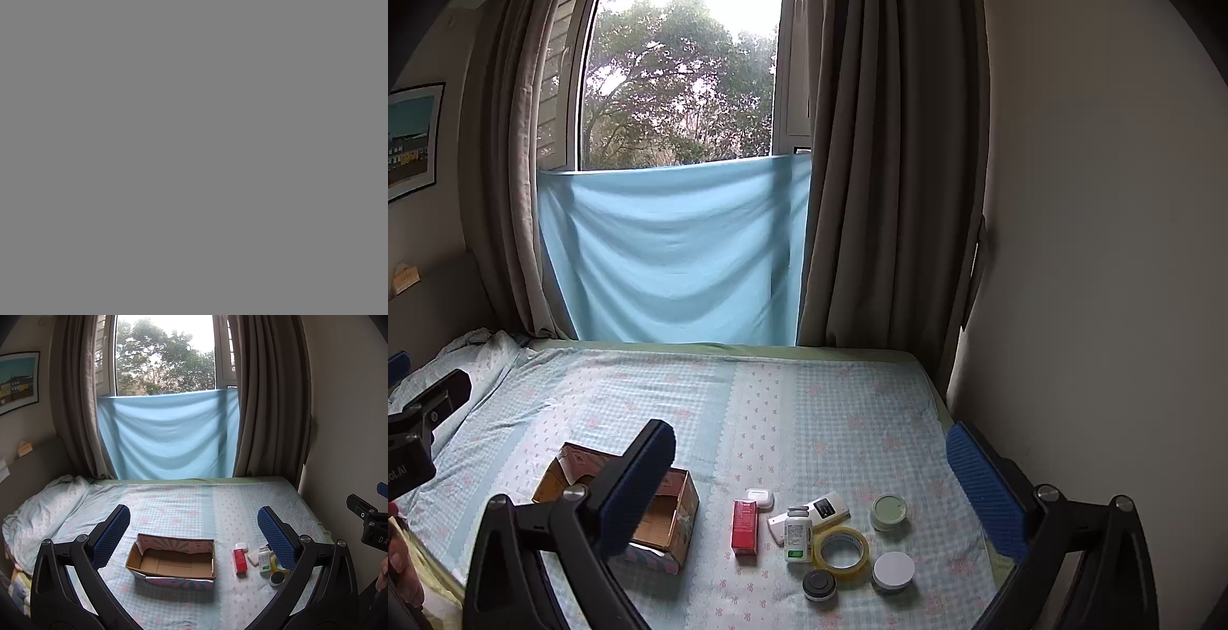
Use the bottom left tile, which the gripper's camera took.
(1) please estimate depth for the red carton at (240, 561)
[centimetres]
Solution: roughly 49 cm
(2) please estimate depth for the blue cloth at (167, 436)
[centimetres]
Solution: roughly 118 cm
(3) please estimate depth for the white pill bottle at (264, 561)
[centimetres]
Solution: roughly 46 cm
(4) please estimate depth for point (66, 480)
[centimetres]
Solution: roughly 93 cm
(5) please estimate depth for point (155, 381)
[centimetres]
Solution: roughly 102 cm
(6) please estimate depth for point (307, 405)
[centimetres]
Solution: roughly 74 cm
